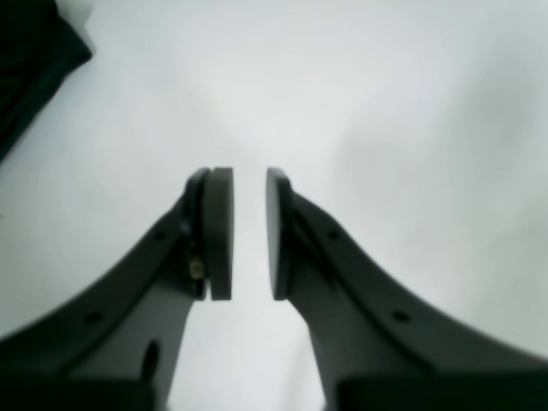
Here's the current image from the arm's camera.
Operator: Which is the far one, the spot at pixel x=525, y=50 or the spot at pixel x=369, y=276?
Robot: The spot at pixel x=525, y=50 lies farther out.
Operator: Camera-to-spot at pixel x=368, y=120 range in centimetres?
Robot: It's about 26.6 centimetres away.
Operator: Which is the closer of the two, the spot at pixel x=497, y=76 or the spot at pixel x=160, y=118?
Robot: That's the spot at pixel x=497, y=76.
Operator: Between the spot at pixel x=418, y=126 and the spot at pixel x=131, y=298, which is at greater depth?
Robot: I think the spot at pixel x=418, y=126.
